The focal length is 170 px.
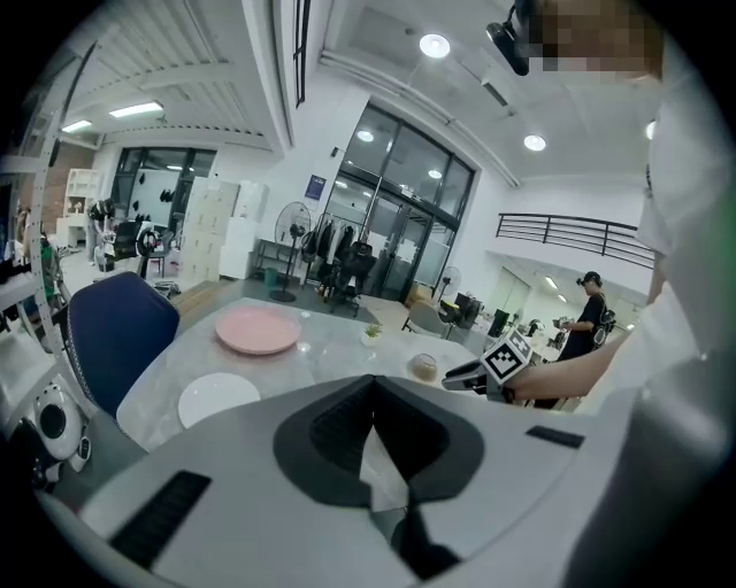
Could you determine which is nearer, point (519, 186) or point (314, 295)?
point (314, 295)

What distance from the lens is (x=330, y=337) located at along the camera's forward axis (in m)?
0.599

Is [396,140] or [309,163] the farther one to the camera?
[396,140]

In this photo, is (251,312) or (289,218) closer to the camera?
(251,312)

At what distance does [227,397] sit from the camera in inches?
9.53

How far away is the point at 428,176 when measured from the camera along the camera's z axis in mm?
3893

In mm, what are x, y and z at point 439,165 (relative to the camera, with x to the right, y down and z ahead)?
(1855, -3445, 3891)

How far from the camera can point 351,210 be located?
3540 millimetres

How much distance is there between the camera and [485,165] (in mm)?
3833

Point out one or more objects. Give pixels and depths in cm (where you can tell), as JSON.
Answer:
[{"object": "potted plant", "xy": [373, 334], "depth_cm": 61.4}, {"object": "pink plate", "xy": [261, 331], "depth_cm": 47.8}, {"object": "white plate", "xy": [220, 397]}]

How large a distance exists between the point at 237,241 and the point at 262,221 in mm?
687

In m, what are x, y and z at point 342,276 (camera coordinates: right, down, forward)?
(-0.439, -0.252, 2.583)

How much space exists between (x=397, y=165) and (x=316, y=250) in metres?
2.813

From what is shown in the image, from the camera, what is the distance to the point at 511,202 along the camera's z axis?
163.94 inches

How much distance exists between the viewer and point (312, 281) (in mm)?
3673

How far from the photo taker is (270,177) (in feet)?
8.585

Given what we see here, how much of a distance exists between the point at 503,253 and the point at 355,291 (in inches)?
173.39

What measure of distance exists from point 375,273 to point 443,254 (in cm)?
207.4
